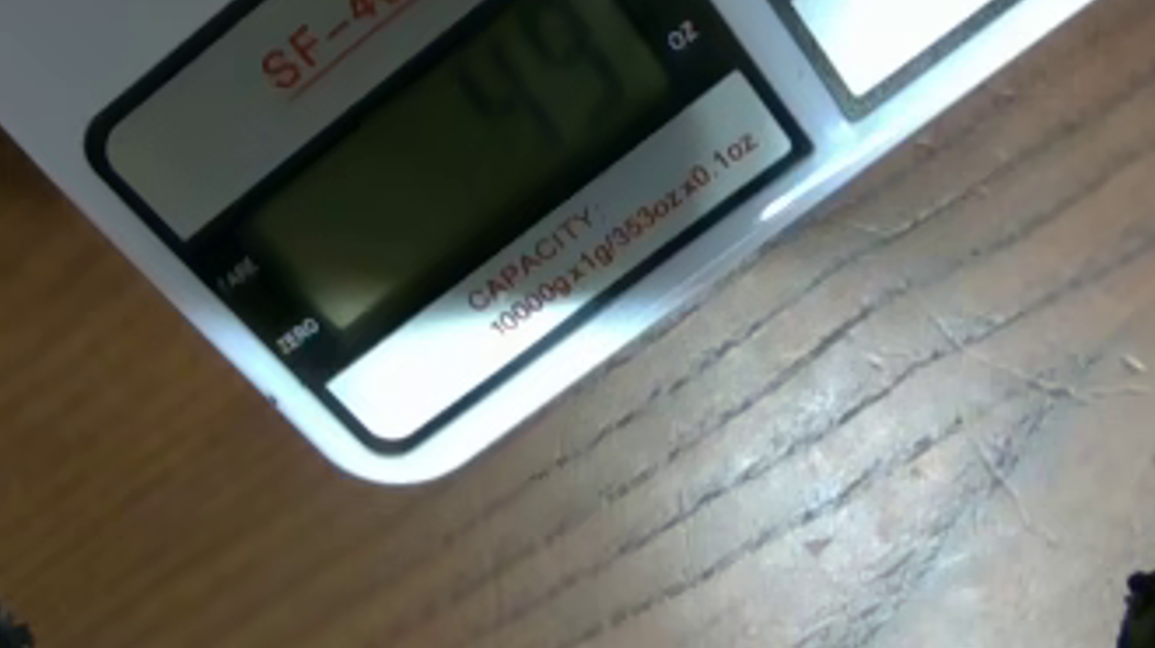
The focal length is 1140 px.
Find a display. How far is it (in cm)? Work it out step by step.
Position in the image: (495, 131)
Endpoints: (292, 286), (630, 25)
Apparent size = √((630 - 292)² + (286 - 25)²) = 427 px
Real size ≈ 5.2 cm
Distance from the camera = focal length · real size / apparent size = 1140 · 5.2 / 427 = 13.9 cm
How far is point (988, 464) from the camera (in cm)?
16.9
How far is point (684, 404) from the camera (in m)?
0.165
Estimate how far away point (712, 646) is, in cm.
17.5
